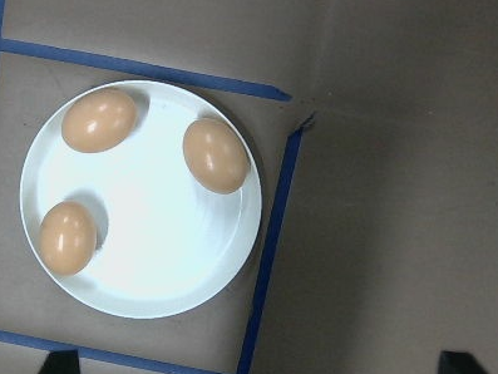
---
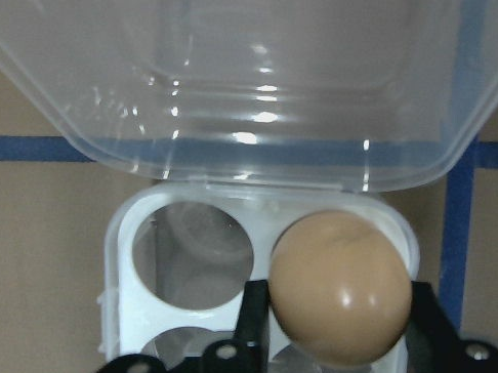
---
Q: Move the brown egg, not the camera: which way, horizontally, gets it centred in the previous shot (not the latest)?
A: Right
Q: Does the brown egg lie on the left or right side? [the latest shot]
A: Right
